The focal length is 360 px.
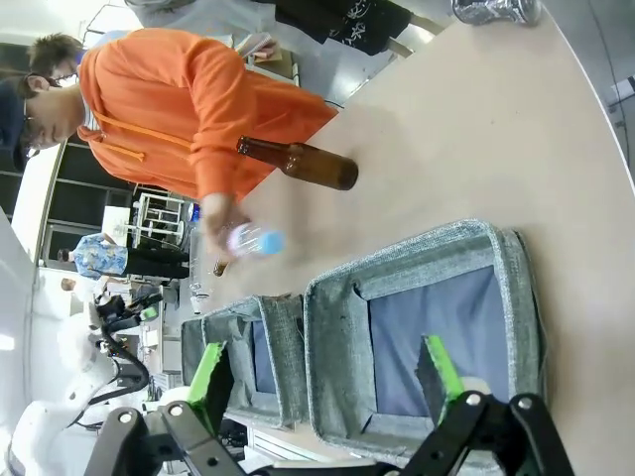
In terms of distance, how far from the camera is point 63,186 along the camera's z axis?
5.66 meters

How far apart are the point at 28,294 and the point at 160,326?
14.556 feet

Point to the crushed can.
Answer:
[497, 11]

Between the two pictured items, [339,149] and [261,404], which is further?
[261,404]

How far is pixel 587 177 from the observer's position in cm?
26.5

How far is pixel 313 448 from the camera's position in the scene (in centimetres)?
55.9

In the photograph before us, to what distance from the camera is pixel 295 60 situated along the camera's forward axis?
9.282 feet

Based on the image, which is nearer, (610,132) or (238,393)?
(610,132)

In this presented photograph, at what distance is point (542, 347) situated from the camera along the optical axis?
26.9 cm

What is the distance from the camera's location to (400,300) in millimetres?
444

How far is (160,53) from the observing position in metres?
0.62

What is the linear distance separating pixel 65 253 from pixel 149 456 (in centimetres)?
532.9

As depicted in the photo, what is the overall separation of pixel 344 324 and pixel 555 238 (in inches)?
12.12

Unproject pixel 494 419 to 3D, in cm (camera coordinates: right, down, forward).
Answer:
(5.3, 5.3, 8.9)

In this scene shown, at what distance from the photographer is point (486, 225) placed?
0.906 feet

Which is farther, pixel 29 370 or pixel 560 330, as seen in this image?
pixel 29 370

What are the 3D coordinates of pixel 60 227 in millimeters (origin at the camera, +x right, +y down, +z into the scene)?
(-4936, -331, 5594)

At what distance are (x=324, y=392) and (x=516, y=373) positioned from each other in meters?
0.28
